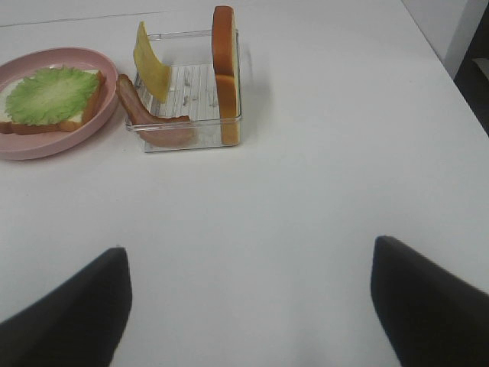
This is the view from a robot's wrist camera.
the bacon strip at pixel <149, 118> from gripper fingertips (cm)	34
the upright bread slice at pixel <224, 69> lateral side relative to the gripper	left
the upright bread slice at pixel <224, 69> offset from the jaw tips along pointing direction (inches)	12
